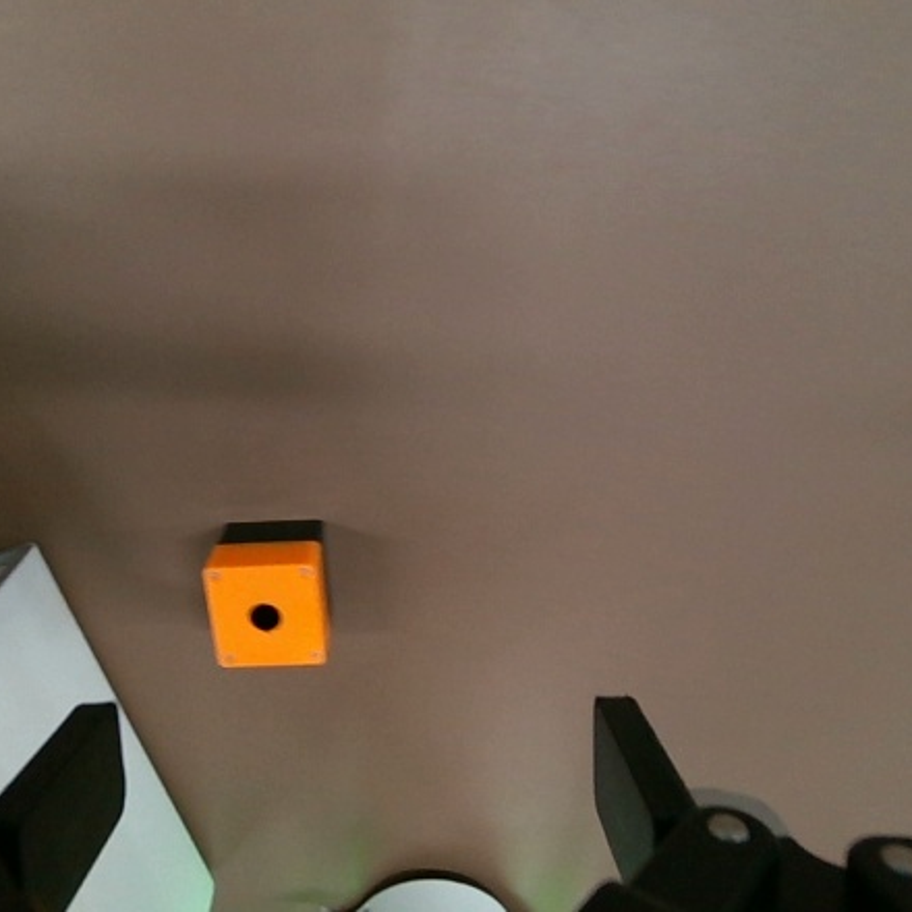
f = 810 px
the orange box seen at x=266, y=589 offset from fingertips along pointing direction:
34.9 cm
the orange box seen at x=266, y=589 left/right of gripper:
left
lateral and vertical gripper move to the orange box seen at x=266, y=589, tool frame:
8.0 cm left; 9.3 cm down
